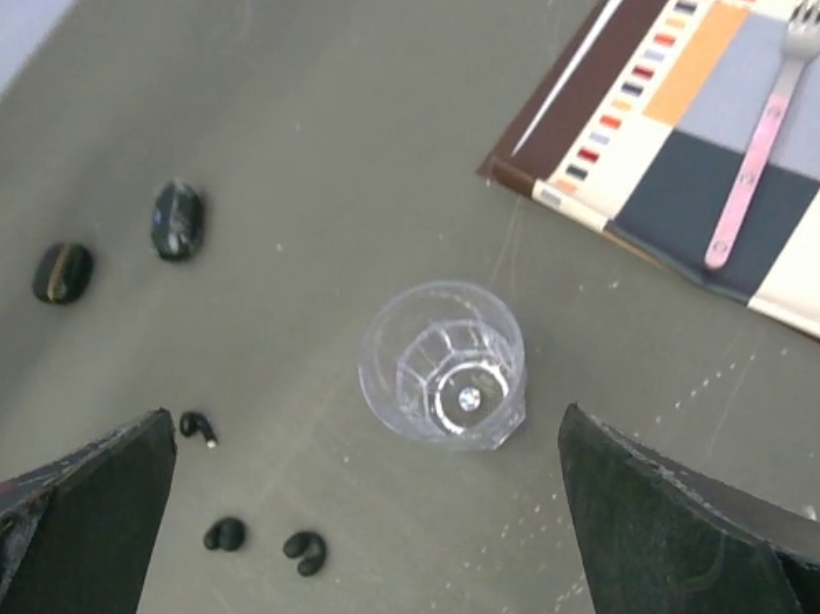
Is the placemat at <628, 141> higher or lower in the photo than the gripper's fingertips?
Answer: The placemat at <628, 141> is higher in the photo.
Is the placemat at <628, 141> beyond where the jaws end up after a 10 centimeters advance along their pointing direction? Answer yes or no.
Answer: yes
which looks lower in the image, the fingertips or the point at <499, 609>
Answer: The point at <499, 609> is lower in the image.
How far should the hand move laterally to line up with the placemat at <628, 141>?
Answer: About 0.164 meters to the right, I think.
